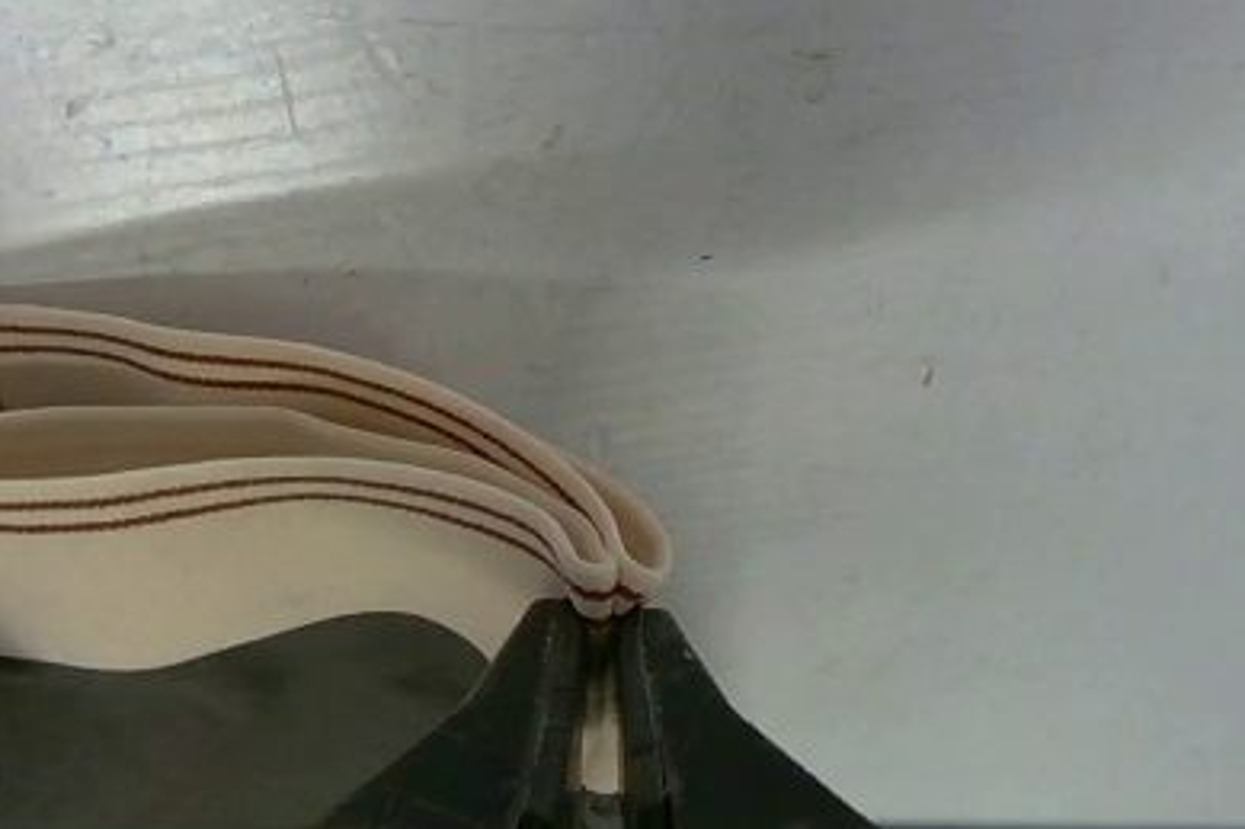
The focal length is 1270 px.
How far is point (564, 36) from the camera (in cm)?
16.5
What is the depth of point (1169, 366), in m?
0.205
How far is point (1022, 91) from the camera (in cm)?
17.5
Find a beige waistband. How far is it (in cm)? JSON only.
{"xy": [59, 488], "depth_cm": 16.2}
